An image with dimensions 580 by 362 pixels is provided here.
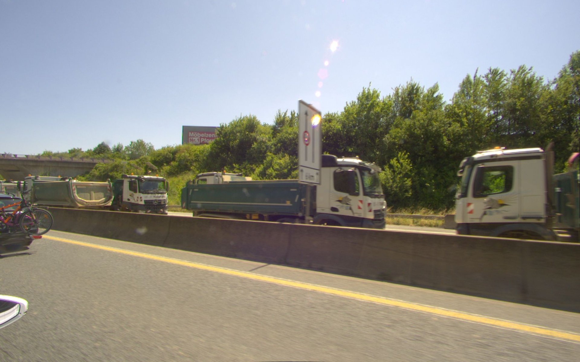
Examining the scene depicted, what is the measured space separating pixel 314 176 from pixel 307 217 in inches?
168

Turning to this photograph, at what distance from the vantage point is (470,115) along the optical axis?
31.8 m

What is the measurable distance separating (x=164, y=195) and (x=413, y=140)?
75.3ft

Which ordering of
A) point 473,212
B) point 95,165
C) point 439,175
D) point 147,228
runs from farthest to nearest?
1. point 95,165
2. point 439,175
3. point 147,228
4. point 473,212

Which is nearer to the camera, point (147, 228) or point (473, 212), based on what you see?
point (473, 212)

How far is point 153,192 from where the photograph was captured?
2023cm

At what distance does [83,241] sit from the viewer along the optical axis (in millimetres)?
8817

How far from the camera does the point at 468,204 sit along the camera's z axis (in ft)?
26.7

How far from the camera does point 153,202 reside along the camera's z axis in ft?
66.5

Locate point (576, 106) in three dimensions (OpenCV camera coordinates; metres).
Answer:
(24.58, -6.61, 25.47)

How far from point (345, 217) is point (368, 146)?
24.7m

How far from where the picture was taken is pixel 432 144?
2771 cm

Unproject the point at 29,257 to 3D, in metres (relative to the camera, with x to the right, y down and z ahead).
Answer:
(-5.89, 1.53, 6.70)

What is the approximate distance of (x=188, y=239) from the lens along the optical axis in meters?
7.88

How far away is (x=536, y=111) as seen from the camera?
27226mm

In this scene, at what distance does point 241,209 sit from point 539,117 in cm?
3037

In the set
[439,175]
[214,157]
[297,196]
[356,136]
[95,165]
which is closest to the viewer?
[297,196]

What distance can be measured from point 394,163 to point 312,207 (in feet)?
62.1

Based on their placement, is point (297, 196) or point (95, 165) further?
point (95, 165)

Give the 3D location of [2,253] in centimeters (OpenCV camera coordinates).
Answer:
(-679, 152, 701)

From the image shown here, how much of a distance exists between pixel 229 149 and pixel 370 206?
43.0m

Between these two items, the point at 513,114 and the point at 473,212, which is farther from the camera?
the point at 513,114

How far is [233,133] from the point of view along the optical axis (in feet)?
161
